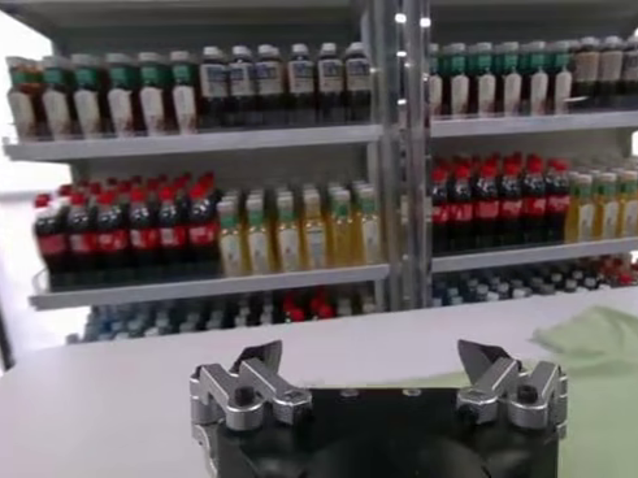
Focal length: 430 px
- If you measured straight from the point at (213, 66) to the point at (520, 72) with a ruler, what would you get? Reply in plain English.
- That's roughly 81.0 centimetres.
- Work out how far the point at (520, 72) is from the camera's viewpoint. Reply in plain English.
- About 113.2 centimetres.
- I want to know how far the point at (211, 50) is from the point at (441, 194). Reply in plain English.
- roughly 68.6 centimetres
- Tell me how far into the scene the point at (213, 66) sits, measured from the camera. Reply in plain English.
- I'd estimate 104.1 centimetres.
